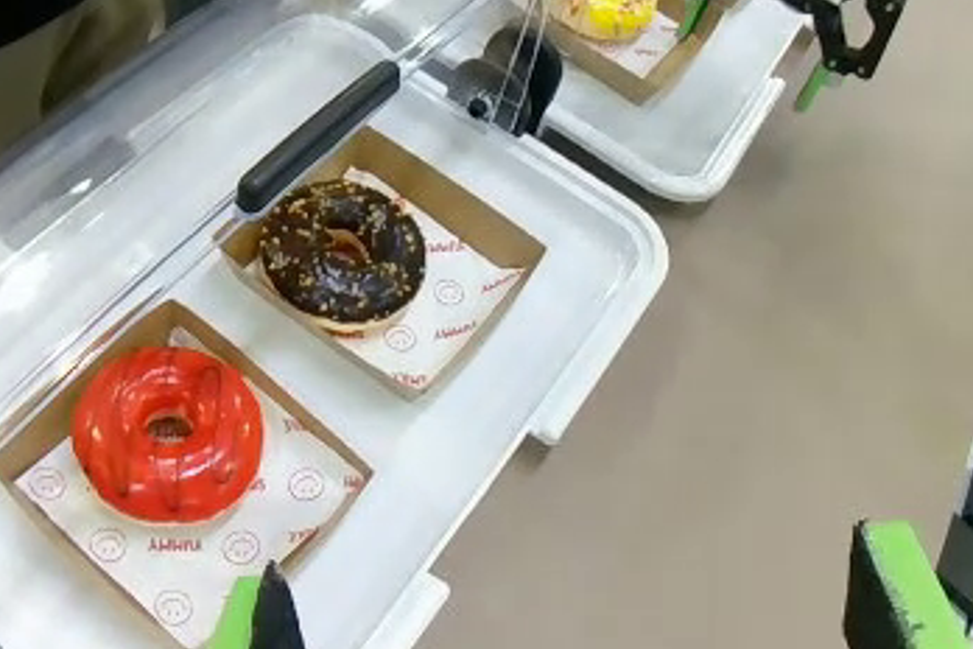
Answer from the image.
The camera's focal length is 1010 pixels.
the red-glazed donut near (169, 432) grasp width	9.3 cm
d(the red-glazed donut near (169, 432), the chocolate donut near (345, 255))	15.3 cm
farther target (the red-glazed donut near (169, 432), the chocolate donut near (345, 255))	the chocolate donut
